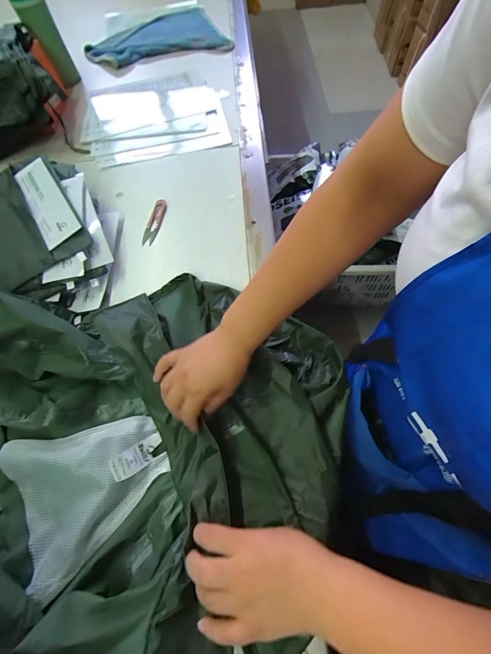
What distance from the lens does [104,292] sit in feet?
1.646

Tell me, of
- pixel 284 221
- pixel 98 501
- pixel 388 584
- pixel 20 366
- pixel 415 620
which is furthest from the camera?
pixel 284 221

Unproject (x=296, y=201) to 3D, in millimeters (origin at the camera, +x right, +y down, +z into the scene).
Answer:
(188, -461, 1134)

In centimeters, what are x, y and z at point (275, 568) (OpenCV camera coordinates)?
(2.5, 20.9, 26.6)

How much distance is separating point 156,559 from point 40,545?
0.461 feet

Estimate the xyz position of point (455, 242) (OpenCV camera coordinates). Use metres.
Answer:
(0.124, -0.050, 0.182)

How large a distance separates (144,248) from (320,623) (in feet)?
1.786

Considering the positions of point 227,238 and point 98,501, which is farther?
point 227,238

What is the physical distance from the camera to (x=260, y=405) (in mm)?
409

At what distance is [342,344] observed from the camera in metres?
1.352

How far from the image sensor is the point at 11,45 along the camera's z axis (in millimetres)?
570

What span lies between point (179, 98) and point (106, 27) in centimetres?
29.8

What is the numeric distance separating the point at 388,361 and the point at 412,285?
0.458 feet

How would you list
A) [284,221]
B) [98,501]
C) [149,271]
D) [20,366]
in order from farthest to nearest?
[284,221], [149,271], [20,366], [98,501]

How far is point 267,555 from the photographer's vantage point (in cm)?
27.5

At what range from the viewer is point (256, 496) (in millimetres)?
364

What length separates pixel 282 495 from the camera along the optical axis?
1.135 feet

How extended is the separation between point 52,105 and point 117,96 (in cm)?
31.4

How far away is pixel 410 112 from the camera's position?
228mm

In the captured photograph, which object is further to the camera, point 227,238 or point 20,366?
point 227,238

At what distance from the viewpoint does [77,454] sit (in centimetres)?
38.5

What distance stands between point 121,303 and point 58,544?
0.314m

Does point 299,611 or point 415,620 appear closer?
point 415,620
